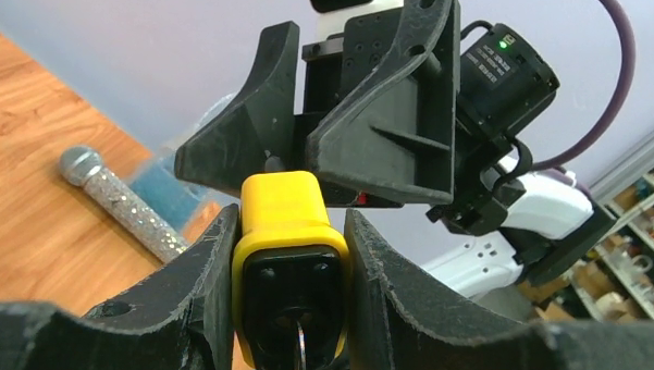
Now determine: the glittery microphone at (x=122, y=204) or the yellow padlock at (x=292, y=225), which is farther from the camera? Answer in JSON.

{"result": "glittery microphone"}

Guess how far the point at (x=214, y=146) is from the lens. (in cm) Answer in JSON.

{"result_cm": 19.2}

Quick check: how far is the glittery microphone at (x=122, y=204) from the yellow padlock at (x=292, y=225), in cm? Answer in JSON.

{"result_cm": 51.7}

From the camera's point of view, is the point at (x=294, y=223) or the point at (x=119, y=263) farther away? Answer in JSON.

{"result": "point at (x=119, y=263)"}

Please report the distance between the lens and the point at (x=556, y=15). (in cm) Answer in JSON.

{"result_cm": 67.6}

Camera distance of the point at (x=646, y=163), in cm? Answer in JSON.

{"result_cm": 72.7}

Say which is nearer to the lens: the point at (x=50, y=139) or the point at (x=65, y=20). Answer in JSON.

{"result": "point at (x=50, y=139)"}

